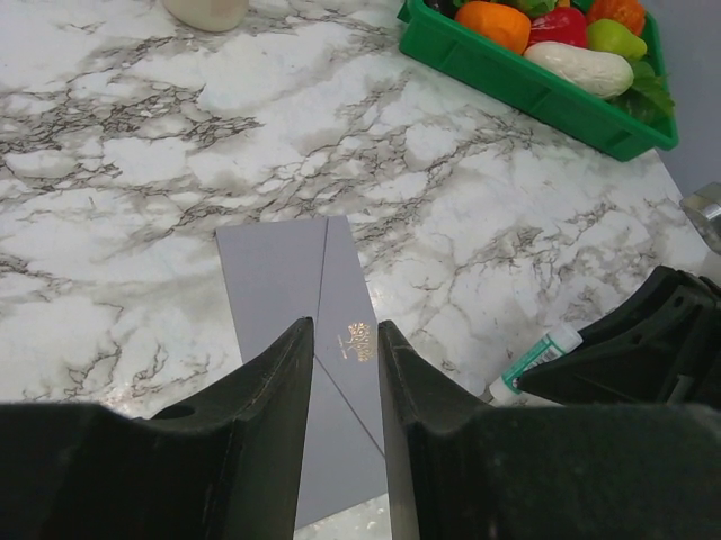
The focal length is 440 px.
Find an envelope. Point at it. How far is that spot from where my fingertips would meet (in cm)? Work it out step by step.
Where the fingertips would meet: pixel (344, 331), depth ~ 14.9 cm
Envelope: pixel (288, 270), depth ~ 34.6 cm
Forward = object depth - fingertip depth = 34.6 - 14.9 = 19.7 cm
Right of the fingertips ~ -5.2 cm
Down from the fingertips ~ -2.3 cm
Distance = sqrt(forward**2 + right**2 + down**2) = sqrt(19.7**2 + (-5.2)**2 + (-2.3)**2) = 20.5 cm
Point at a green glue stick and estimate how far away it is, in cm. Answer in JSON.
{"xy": [561, 340], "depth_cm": 30.2}
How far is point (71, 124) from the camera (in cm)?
32.0
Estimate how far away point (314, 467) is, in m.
0.30
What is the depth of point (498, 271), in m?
0.43
